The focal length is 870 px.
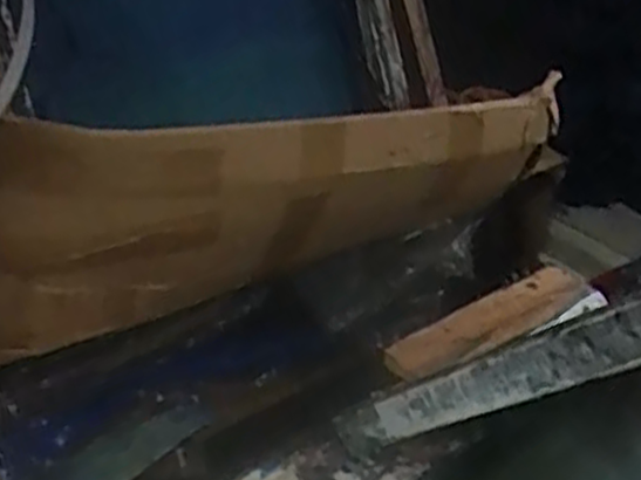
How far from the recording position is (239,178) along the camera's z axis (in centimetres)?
72.5

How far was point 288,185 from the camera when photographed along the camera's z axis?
75.9 centimetres

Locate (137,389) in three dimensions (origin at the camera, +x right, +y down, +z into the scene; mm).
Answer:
(-221, 181, 1050)

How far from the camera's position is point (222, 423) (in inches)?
43.42

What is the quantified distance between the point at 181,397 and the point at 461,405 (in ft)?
1.667

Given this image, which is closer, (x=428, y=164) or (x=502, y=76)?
(x=428, y=164)

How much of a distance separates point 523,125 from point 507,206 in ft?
1.180

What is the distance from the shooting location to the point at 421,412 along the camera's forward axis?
70.3cm

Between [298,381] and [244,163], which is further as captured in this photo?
[298,381]

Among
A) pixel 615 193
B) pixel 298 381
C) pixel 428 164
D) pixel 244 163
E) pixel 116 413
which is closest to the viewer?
pixel 244 163

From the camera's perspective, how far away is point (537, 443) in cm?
87.3

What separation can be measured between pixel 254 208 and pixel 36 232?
18.6cm

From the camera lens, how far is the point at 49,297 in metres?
0.736

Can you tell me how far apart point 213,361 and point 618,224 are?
2.086 ft

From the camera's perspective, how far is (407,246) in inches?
45.47

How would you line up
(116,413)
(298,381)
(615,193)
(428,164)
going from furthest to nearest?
(615,193) → (298,381) → (116,413) → (428,164)

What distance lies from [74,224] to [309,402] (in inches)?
21.31

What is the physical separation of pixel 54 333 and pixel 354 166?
0.306 meters

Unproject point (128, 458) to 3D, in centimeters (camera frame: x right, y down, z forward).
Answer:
(-22.9, 26.0, 103.1)

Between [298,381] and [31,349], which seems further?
[298,381]

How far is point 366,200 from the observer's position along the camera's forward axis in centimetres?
83.2

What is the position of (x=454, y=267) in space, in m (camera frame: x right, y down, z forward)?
(0.181, 0.037, 1.187)

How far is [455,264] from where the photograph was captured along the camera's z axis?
3.886ft
